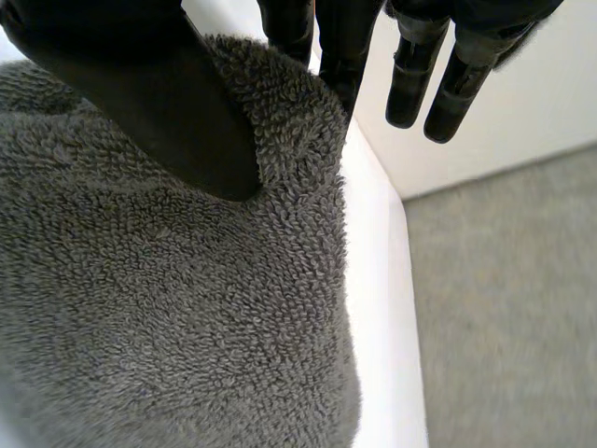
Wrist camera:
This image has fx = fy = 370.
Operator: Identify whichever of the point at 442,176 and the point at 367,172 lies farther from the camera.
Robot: point at 442,176
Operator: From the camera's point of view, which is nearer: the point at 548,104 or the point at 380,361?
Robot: point at 380,361
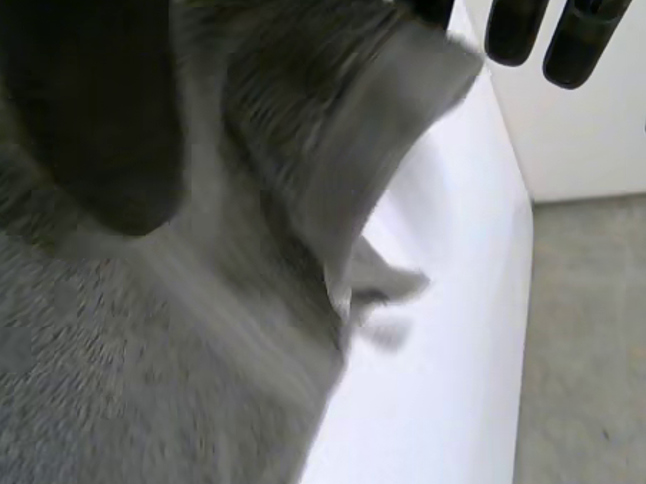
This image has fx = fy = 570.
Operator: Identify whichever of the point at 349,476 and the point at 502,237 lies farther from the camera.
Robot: point at 502,237
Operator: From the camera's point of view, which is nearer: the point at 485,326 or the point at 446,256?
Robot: point at 446,256
